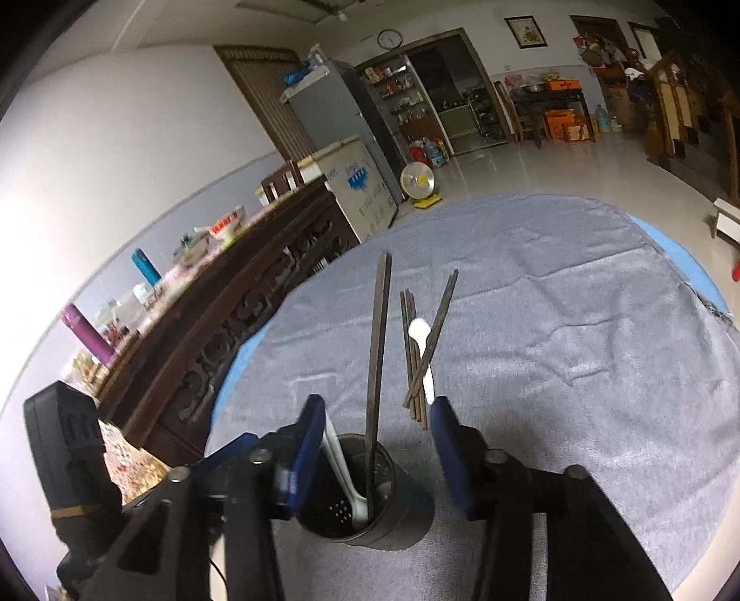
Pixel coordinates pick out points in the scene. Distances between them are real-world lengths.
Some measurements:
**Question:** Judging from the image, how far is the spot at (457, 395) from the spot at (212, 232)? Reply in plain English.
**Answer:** Approximately 34.0 in.

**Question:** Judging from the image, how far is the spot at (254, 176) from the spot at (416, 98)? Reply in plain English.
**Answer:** Approximately 125.9 in.

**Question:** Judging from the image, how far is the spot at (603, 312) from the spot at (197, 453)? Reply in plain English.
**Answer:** Approximately 28.7 in.

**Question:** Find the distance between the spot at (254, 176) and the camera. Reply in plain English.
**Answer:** I'd estimate 82.4 in.

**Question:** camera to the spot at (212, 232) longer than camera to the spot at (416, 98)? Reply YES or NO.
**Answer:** NO

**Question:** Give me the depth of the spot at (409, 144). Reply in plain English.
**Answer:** Close to 155.4 in.

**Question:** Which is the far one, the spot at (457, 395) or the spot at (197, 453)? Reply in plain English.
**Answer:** Probably the spot at (197, 453).

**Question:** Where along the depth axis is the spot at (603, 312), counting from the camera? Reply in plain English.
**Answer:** The camera is 10.7 in from the spot at (603, 312).

